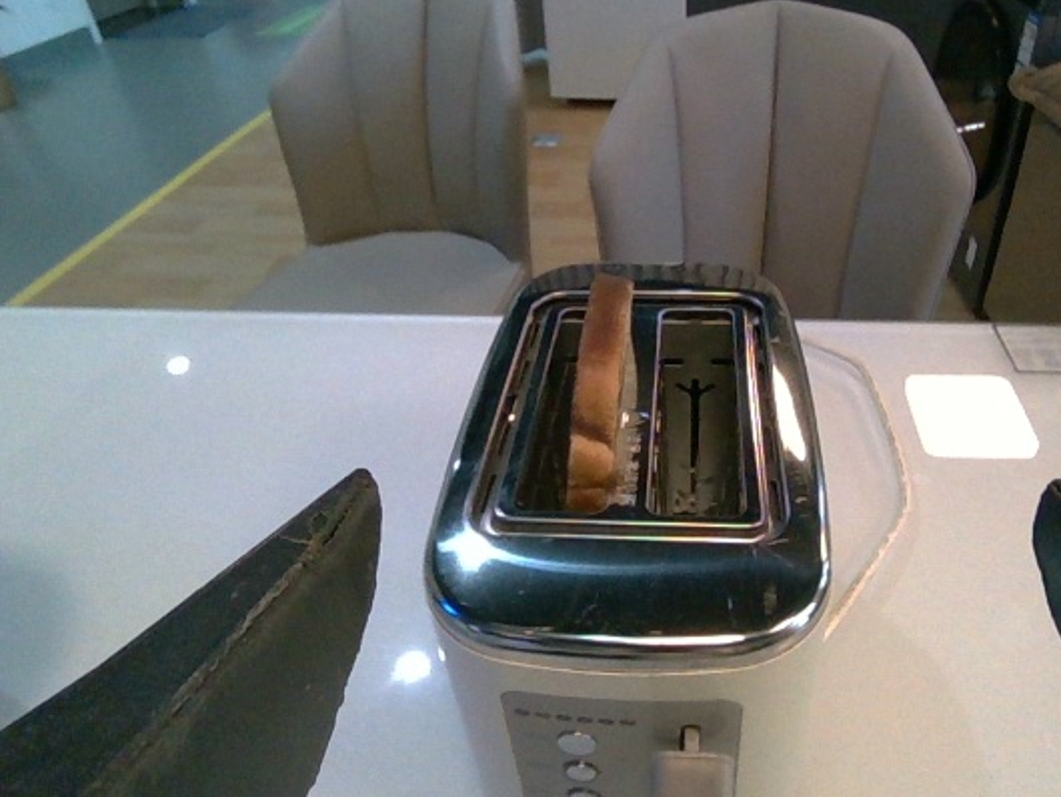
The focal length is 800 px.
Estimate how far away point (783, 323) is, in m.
0.408
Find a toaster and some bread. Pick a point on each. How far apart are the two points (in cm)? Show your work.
Toaster: pixel (633, 587), depth ≈ 27.5 cm
Bread: pixel (597, 385), depth ≈ 32.2 cm
Difference in the image plane ≈ 6.8 cm
Depth difference = 32.2 - 27.5 = 4.7 cm
Total distance = √(difference in the image plane² + depth difference²) = √(6.8² + 4.7²) = 8.3 cm
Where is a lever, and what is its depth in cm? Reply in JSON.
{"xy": [683, 751], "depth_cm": 28.9}
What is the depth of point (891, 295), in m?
1.108
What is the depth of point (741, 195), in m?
1.145
